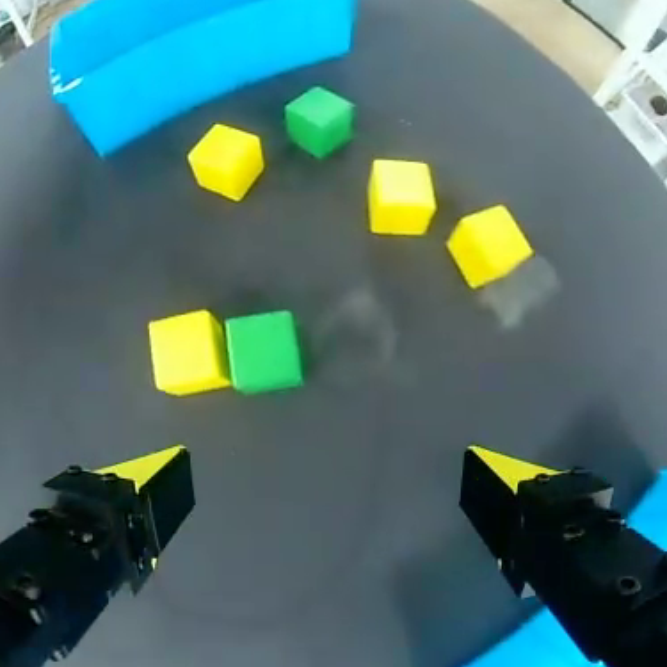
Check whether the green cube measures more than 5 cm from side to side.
no

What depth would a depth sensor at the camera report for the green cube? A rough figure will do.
Maybe 15 cm.

